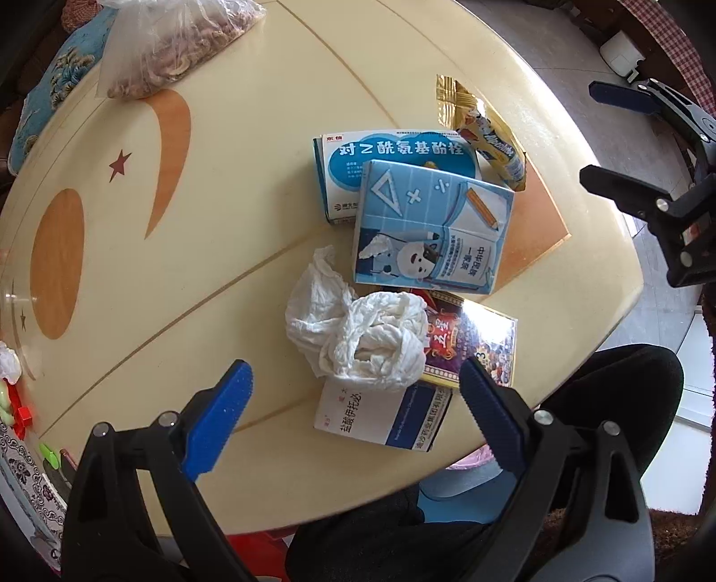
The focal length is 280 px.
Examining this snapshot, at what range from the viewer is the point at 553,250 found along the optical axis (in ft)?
0.64

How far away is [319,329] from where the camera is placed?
14.9 cm

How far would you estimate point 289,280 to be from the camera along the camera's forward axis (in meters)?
0.19

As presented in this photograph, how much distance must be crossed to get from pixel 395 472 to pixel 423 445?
0.05 metres

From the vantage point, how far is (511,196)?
0.13 meters

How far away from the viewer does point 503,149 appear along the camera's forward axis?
152 millimetres

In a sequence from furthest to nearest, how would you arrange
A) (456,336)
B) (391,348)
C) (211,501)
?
(211,501) > (456,336) > (391,348)

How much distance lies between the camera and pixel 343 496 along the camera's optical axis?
191mm

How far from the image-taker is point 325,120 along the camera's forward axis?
7.59 inches

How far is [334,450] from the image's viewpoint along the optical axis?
19.1 cm

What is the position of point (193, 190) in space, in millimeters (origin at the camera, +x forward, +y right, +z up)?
(190, -138, 81)

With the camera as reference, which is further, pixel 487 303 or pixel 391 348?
pixel 487 303

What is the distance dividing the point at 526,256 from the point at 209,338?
0.26 metres

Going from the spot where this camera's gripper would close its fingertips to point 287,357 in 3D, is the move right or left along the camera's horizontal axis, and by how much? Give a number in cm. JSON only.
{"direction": "left", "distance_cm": 5.1}

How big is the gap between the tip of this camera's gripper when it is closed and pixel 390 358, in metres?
0.02

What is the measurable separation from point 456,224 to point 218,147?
7.86 inches

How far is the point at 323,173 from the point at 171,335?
17.6 cm

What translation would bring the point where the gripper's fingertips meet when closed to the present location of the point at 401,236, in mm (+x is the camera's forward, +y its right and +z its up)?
(5, 22, 60)

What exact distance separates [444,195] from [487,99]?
170mm

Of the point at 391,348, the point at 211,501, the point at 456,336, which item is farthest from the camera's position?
the point at 211,501

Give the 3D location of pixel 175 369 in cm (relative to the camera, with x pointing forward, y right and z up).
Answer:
(18.8, -15.5, -6.9)

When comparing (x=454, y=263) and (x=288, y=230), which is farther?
(x=288, y=230)

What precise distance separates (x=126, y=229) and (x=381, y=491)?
0.33 metres

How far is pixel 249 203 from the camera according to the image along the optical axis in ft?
0.63

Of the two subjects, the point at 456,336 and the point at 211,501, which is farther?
the point at 211,501

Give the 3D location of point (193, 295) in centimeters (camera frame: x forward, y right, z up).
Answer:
(19.0, -12.9, -0.6)

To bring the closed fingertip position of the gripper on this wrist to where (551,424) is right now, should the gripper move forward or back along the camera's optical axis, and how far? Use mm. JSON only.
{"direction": "back", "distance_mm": 68}
